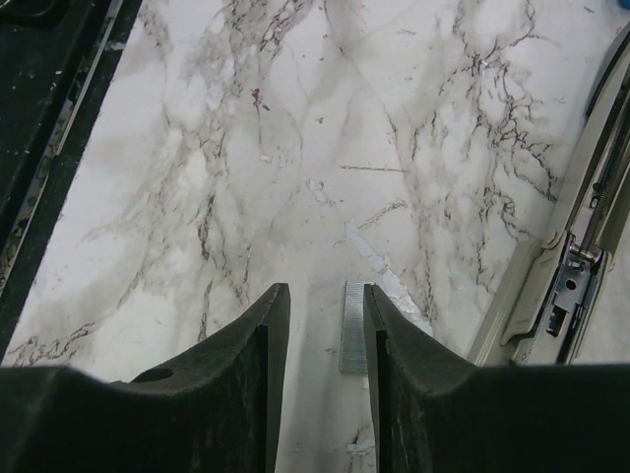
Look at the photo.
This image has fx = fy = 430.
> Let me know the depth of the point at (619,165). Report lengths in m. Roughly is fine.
0.17 m.
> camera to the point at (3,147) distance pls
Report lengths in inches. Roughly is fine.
8 in.
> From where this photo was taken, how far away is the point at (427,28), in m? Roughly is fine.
0.23 m.
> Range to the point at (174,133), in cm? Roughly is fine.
21 cm.
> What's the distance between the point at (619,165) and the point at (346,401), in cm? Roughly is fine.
15 cm.
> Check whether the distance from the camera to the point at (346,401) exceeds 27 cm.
No.
